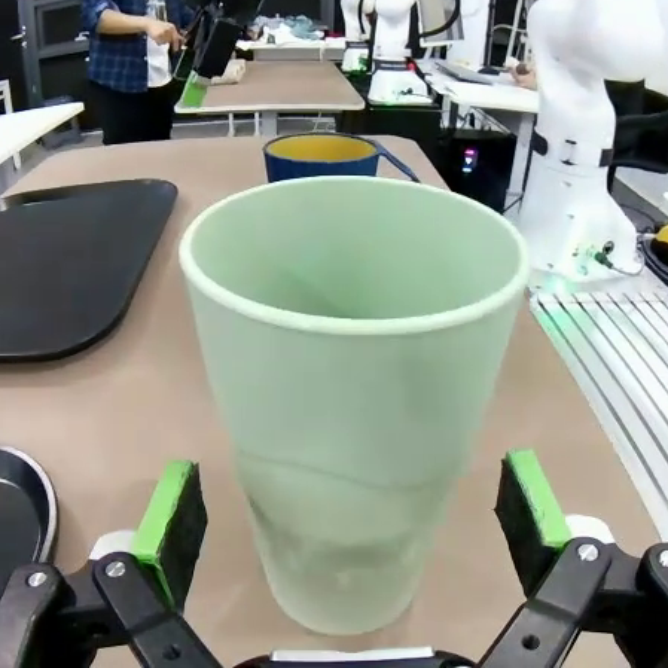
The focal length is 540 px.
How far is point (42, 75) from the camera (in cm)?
390.1
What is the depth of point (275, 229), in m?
0.159
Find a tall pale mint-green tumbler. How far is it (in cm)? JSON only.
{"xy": [356, 299], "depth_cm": 17.5}
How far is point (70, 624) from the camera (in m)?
0.083
